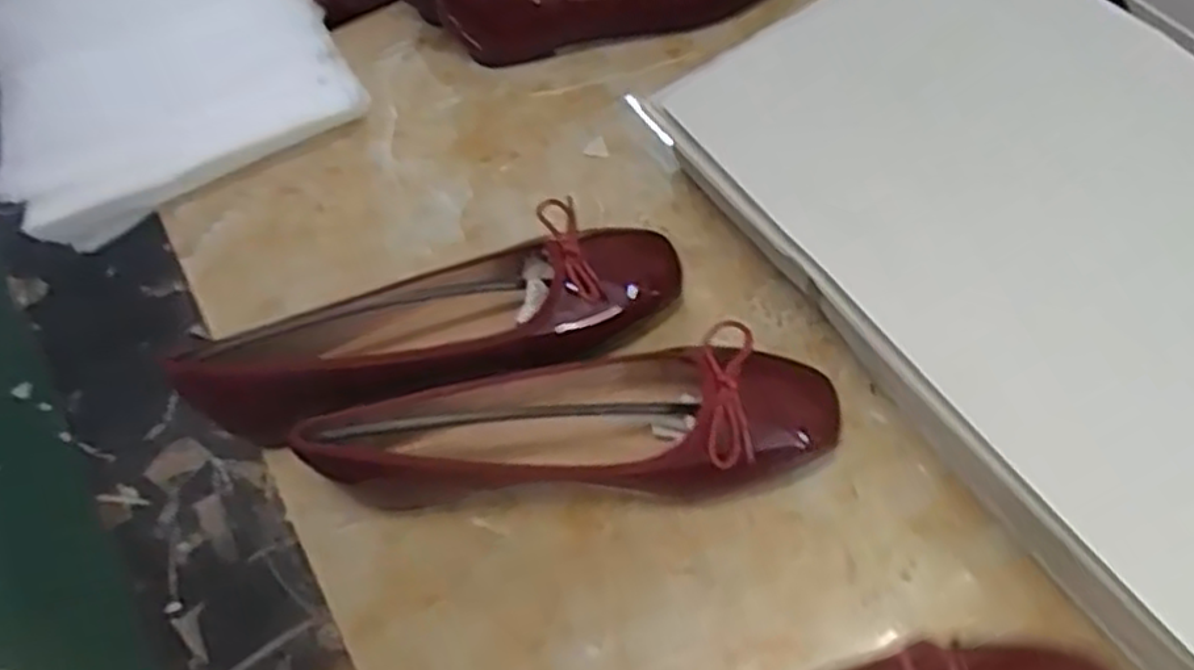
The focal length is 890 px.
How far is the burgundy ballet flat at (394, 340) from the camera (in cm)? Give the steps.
Edge pixels: (218, 424), (668, 239)
Real size: about 26.4 cm
Size in pixels = sqrt((668 - 218)^2 + (424 - 239)^2) = 487 px
Distance from the camera = focal length * real size / size in pixels = 890 * 26.4 / 487 = 48.2 cm
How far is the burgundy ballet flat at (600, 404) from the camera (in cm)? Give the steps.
Edge pixels: (361, 494), (832, 383)
Real size: about 24.5 cm
Size in pixels = sqrt((832 - 361)^2 + (494 - 383)^2) = 484 px
Distance from the camera = focal length * real size / size in pixels = 890 * 24.5 / 484 = 45.1 cm
